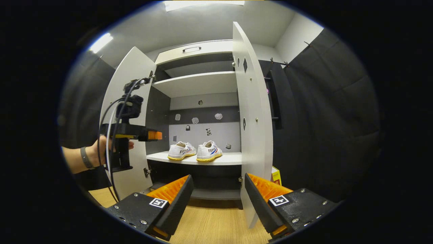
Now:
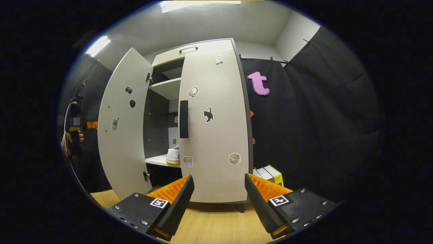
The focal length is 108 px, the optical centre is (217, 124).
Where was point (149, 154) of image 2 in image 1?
[150, 150]
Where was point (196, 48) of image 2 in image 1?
[199, 48]
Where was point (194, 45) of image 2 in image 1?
[197, 44]
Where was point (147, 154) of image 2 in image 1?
[148, 150]
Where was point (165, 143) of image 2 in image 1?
[165, 140]
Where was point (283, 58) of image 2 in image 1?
[283, 60]
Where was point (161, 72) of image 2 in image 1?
[163, 70]
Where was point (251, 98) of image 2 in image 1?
hidden
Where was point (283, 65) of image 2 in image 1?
[283, 66]
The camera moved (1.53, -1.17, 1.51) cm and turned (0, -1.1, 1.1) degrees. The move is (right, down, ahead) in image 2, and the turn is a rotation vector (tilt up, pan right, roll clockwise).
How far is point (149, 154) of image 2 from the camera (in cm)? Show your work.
Match in image 1: (150, 150)
Lens distortion: too large to triangulate
Estimated depth: about 50.6 cm
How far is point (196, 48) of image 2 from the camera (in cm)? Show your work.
Match in image 1: (199, 48)
Lens distortion: too large to triangulate
Estimated depth: about 46.5 cm
